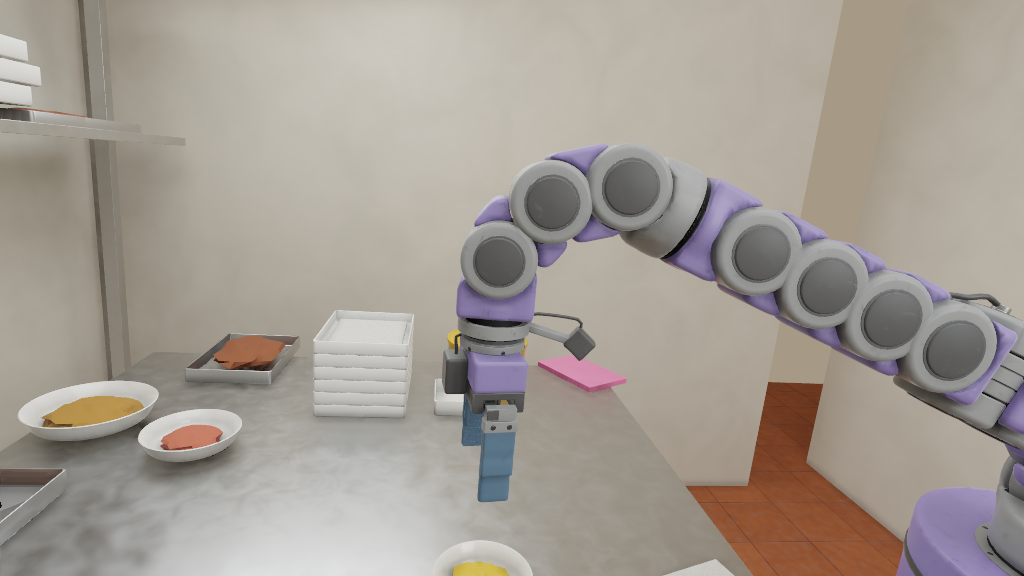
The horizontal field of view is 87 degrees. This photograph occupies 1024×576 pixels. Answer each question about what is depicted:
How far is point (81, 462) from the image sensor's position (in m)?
1.132

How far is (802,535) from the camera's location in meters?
2.564

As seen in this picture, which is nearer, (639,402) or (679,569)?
(679,569)

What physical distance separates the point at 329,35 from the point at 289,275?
1027mm

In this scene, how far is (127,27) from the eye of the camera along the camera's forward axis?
83.18 inches

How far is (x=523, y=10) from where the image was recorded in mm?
2278

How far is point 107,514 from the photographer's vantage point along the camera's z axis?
0.983 m

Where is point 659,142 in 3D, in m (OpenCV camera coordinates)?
(0.677, -0.668, 2.474)

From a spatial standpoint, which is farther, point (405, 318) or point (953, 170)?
point (953, 170)

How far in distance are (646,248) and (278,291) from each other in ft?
7.365

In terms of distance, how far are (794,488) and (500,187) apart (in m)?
2.303

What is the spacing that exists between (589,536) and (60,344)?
7.148 feet

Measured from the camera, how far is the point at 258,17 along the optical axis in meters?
2.161

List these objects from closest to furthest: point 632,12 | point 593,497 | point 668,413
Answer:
point 593,497 → point 632,12 → point 668,413

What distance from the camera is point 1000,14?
2260 mm

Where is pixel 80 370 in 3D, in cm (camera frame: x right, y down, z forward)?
(-176.9, 33.8, 221.0)

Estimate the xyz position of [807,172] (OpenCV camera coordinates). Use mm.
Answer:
(1423, -556, 2595)

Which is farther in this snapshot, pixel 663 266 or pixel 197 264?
pixel 663 266

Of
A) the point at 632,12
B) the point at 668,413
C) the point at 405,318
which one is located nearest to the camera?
the point at 405,318

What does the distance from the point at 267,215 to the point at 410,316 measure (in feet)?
3.480

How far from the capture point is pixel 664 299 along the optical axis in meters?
2.648

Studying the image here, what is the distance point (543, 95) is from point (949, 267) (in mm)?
1978

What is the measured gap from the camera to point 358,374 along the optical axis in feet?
4.601
